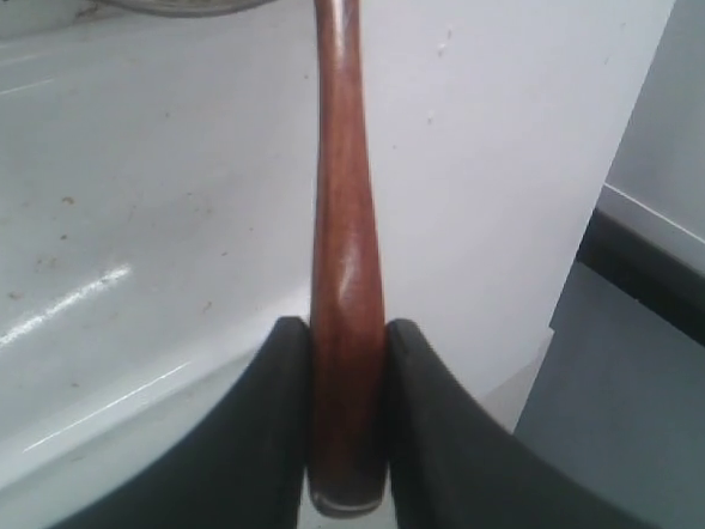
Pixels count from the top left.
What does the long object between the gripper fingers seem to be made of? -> It seems to be made of smooth, polished wood.
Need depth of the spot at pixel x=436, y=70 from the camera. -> 31.2 centimetres
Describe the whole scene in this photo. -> A long, reddish-brown stick-like object runs down from the top of the photo between two black gripper fingers. Behind it is a glossy white surface dotted with small brown specks, with part of a curved rim at the top left. A plain grey area fills the right side.
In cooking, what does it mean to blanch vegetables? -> Boil briefly, then cool quickly
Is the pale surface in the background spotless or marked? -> Marked with small spots
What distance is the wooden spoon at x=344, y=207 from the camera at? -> 10.9 centimetres
